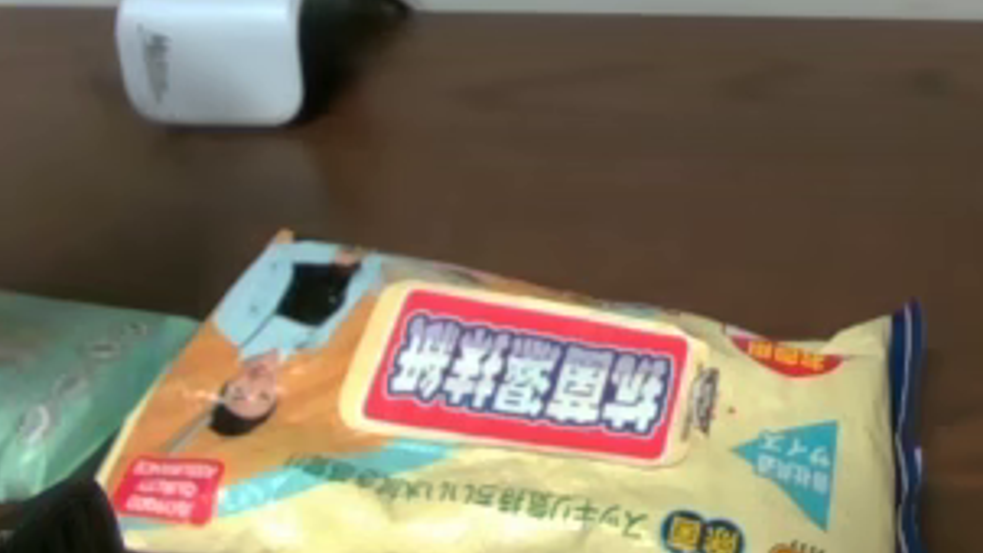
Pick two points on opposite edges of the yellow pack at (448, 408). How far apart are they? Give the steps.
Actual size ≈ 20.0 cm
Edge pixels: (188, 342), (917, 527)
Size in the image = √((917 - 188)² + (527 - 342)²) = 752 px
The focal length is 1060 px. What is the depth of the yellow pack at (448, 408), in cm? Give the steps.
Distance = focal length · actual size / size in the image = 1060 · 20.0 / 752 = 28.2 cm
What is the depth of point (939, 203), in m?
0.429
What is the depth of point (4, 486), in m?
0.293
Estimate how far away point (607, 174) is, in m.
0.458
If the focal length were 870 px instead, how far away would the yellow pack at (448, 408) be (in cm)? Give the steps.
Distance = focal length · actual size / size in the image = 870 · 20.0 / 752 = 23.1 cm
